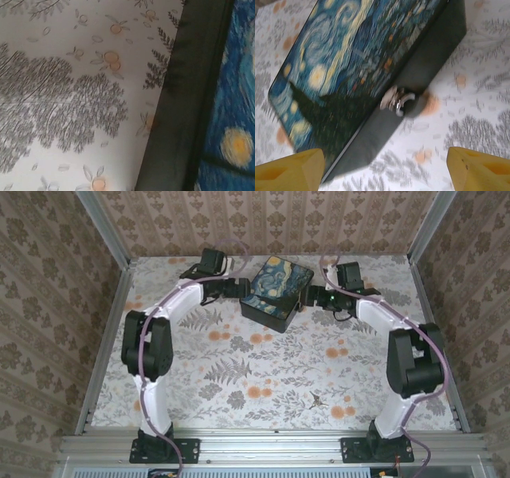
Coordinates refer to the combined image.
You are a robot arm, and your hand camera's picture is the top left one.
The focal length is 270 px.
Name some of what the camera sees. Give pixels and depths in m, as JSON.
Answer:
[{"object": "tabletop", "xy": [26, 22], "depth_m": 0.203}]

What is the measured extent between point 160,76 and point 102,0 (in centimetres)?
7.7

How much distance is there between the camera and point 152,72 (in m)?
0.219

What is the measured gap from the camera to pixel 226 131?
12.7 cm

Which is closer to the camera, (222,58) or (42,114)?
(222,58)

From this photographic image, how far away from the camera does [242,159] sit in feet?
0.414

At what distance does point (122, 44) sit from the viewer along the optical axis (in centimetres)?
21.7

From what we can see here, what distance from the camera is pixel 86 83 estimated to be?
204 mm

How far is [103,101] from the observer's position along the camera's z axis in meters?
0.204

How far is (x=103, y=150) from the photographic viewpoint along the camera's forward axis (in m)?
0.197

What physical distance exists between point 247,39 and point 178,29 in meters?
0.093

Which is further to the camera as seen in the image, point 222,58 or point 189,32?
point 189,32

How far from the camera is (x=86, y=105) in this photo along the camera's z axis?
20.1cm

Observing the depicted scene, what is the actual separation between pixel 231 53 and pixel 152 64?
0.293ft

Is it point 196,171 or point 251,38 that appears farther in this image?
point 251,38

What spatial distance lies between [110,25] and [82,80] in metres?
0.052

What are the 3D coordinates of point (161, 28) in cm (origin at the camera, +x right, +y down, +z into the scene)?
(2.9, -5.7, 22.8)

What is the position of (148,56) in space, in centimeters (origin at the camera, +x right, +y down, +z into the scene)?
(1.7, -3.2, 22.0)
